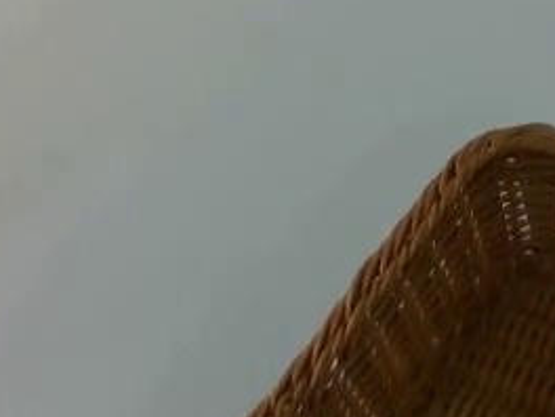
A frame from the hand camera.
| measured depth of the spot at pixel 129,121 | 0.698 meters |
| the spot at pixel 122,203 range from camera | 0.658 meters |
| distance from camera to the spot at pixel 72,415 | 0.573 meters |
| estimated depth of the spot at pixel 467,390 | 0.538 meters |
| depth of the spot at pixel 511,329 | 0.557 meters |
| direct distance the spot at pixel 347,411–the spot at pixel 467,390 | 0.060 meters |
